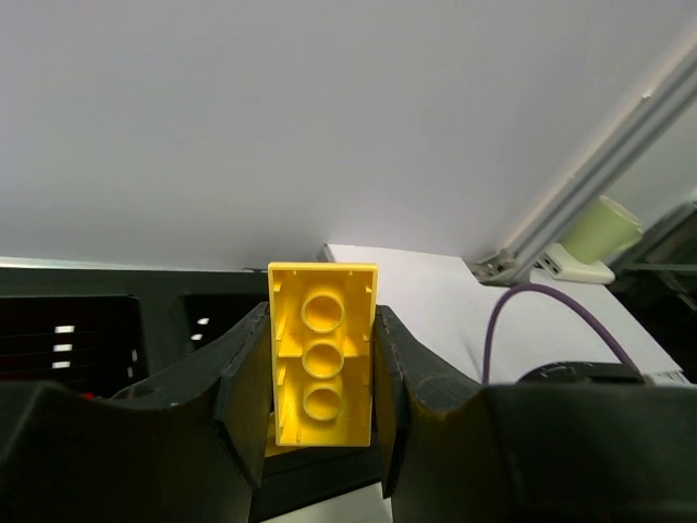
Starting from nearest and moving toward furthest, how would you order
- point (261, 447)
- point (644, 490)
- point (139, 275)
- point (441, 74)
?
point (644, 490) < point (261, 447) < point (139, 275) < point (441, 74)

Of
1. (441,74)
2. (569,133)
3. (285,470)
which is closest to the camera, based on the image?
(285,470)

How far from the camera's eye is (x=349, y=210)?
0.455 m

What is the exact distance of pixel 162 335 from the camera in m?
0.164

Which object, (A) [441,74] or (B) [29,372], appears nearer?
(B) [29,372]

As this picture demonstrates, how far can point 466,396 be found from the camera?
0.071m

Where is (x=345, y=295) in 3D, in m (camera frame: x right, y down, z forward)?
(0.002, 0.009, 0.129)

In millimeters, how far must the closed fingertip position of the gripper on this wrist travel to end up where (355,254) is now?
343

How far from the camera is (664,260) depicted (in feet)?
8.017

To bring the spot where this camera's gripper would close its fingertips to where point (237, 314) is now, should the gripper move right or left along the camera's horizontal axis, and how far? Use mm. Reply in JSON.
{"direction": "left", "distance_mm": 44}

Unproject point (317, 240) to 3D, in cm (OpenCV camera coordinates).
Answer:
(-2.5, -2.8, 47.0)

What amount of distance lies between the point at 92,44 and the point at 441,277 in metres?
0.427

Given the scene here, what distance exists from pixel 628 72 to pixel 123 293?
1.756 feet

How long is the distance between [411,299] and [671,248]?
2.638 m

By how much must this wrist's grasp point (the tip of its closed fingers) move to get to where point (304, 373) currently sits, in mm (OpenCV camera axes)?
(-6, 16, -18)

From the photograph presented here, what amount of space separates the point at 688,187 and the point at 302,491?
0.961 m

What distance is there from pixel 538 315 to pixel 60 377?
0.566 meters

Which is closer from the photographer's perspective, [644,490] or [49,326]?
[644,490]

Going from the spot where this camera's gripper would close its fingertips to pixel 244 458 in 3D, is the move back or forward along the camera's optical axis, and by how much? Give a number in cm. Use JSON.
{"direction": "back", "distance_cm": 4.8}

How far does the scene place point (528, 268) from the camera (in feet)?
2.023

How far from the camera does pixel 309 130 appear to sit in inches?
14.47

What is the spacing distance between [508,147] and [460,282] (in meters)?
0.177

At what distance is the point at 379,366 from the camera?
11.7cm

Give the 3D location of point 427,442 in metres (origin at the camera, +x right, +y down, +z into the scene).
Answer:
(0.012, 0.024, 0.057)

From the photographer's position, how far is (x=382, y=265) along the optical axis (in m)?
0.500

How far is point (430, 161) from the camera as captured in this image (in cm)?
44.8

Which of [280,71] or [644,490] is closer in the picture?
[644,490]
